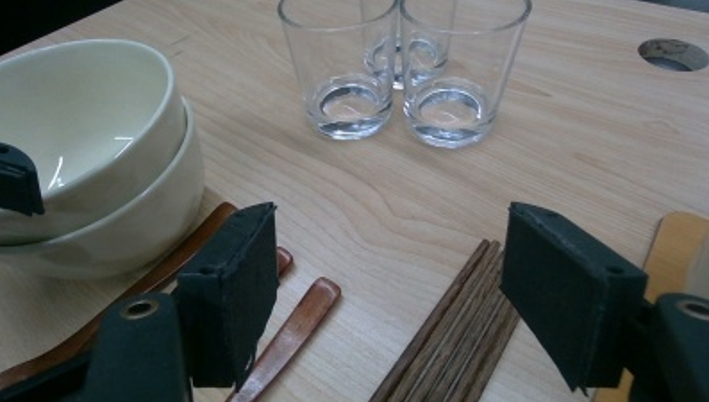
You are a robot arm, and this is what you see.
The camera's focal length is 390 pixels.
Along the viewing direction, how far away is the spot at (x=436, y=177)? Give it in centimeters.
Answer: 25 cm
In terms of distance to the camera, which is greater: the spot at (x=133, y=272) or the brown chopsticks at (x=443, y=345)?
Answer: The spot at (x=133, y=272)
I want to know how far the spot at (x=18, y=58) is from the camera. Give it in centimeters.
Answer: 20 cm
Estimate the distance that separates the brown chopsticks at (x=443, y=345) and the spot at (x=18, y=58). Give it in centimeters.
Answer: 26 cm
How much distance separates the camera from the spot at (x=624, y=34)? Give it in centimeters.
Answer: 34 cm
Say the depth of the spot at (x=520, y=385). Give it in centimeters.
Answer: 17 cm
Find the distance between the spot at (x=86, y=340) and the camera. Give it in centimeters.
Answer: 19 cm
Give the depth of the spot at (x=592, y=263) relative to the camera. Give it in centimeters.
Answer: 7 cm
